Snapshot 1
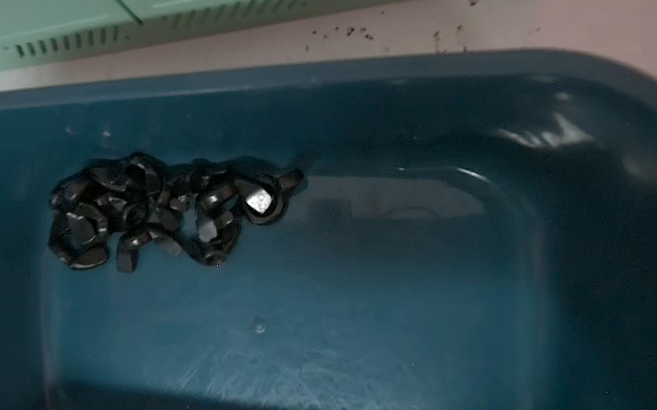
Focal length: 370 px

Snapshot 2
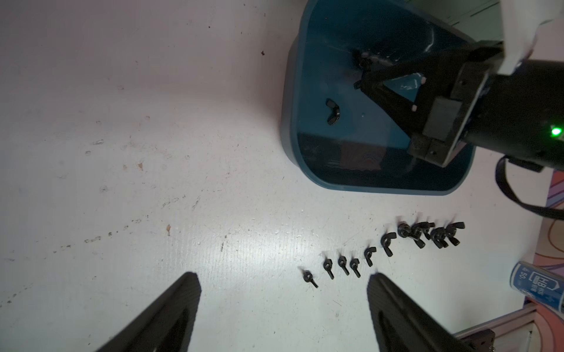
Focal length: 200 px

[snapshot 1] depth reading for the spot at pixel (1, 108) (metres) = 0.099
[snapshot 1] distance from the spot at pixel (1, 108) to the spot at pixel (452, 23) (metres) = 0.167
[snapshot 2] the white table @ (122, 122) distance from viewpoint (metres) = 0.172
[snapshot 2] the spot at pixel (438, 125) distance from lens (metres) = 0.147
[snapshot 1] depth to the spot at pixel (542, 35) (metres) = 0.165
